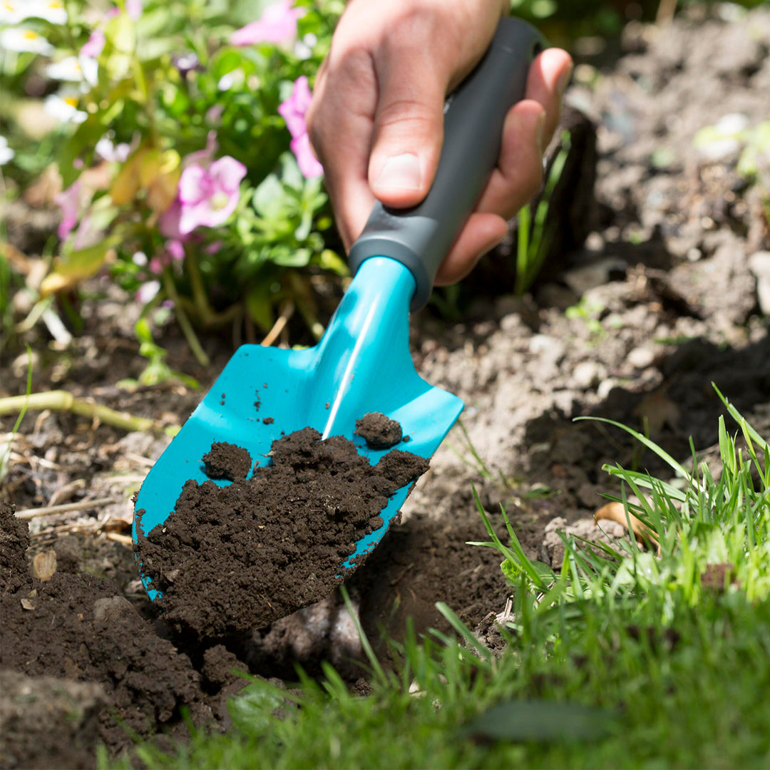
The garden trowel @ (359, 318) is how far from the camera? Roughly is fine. Close to 0.43 metres.
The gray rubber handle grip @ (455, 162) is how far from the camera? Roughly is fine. Close to 0.44 metres.
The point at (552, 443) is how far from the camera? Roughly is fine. Close to 0.46 metres.
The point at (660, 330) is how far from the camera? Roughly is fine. Close to 0.52 metres.
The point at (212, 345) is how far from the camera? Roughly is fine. Close to 0.53 metres.
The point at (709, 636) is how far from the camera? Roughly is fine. Close to 0.31 metres.
